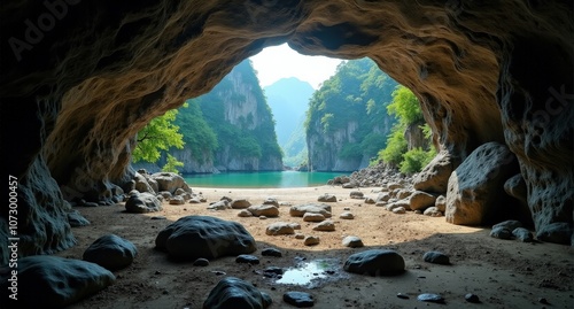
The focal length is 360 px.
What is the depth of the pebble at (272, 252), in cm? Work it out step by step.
Edges: (261, 251), (282, 253)
Actual span ≈ 33.3 cm
Span in pixels = √((282 − 261)² + (253 − 251)²) = 21 px
Distance from the camera = focal length × actual span / span in pixels = 360 × 33.3 / 21 = 570.9 cm
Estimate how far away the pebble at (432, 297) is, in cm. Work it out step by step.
Edges: (417, 296), (445, 299)
Actual span ≈ 28.9 cm
Span in pixels = √((445 − 417)² + (299 − 296)²) = 28 px
Distance from the camera = focal length × actual span / span in pixels = 360 × 28.9 / 28 = 371.6 cm
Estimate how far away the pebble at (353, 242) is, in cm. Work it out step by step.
Edges: (341, 242), (363, 244)
Actual span ≈ 39.9 cm
Span in pixels = √((363 − 341)² + (244 − 242)²) = 22 px
Distance from the camera = focal length × actual span / span in pixels = 360 × 39.9 / 22 = 652.9 cm
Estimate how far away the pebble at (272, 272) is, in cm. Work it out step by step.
Edges: (262, 271), (283, 273)
Actual span ≈ 27.9 cm
Span in pixels = √((283 − 262)² + (273 − 271)²) = 21 px
Distance from the camera = focal length × actual span / span in pixels = 360 × 27.9 / 21 = 478.3 cm
